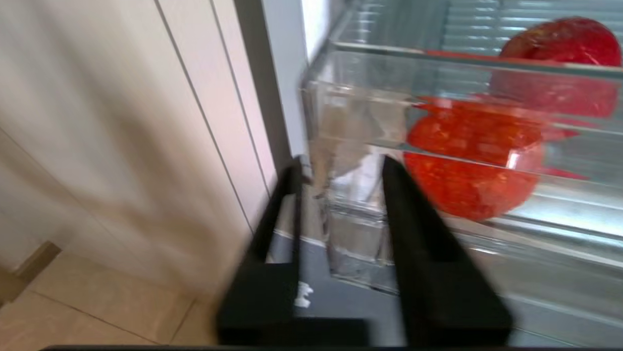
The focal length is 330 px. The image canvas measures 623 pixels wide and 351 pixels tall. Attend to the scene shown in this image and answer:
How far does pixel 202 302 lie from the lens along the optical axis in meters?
0.946

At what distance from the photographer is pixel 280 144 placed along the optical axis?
0.325 m

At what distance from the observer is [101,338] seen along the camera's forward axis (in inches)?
37.97

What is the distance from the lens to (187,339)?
933mm

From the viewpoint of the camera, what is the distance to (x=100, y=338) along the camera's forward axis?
96.5 centimetres
